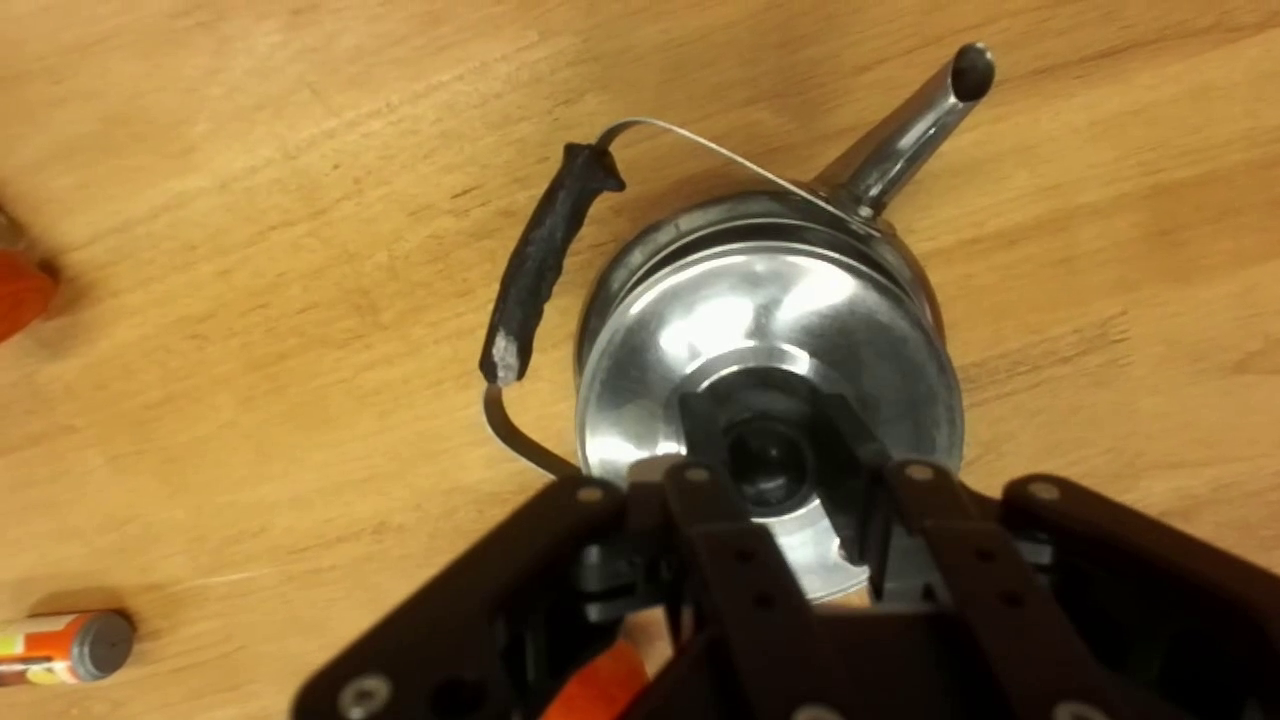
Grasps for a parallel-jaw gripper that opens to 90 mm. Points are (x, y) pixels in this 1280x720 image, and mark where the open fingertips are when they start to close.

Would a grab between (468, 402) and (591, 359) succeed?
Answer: Yes

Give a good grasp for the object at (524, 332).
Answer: [[478, 283], [591, 307]]

